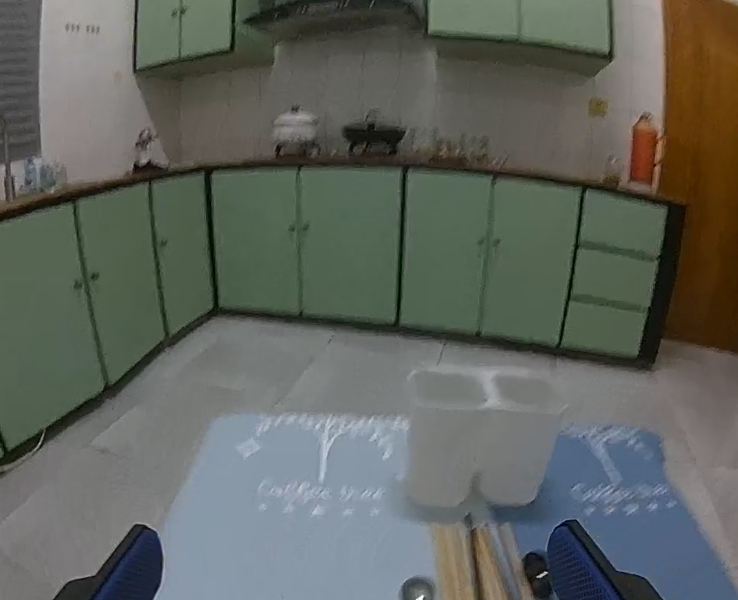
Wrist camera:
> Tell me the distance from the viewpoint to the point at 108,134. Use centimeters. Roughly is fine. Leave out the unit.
213
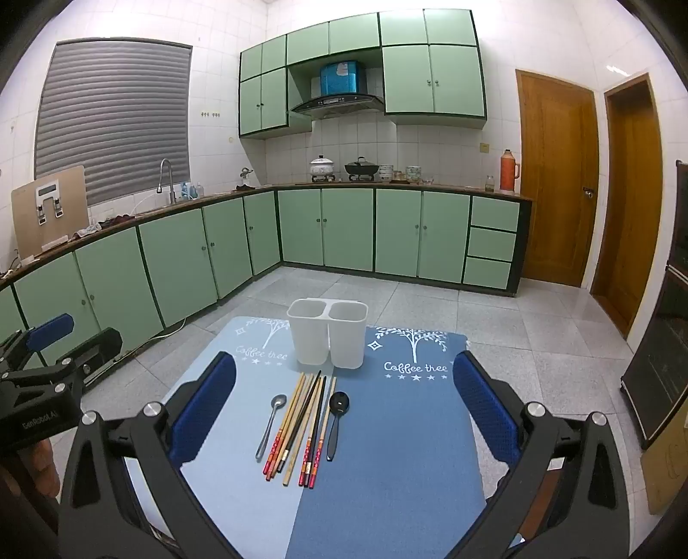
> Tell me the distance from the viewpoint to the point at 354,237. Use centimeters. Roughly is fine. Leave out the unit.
218
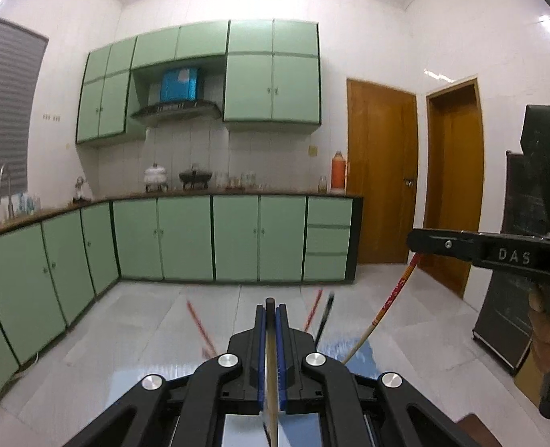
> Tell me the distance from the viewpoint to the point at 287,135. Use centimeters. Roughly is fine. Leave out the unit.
233
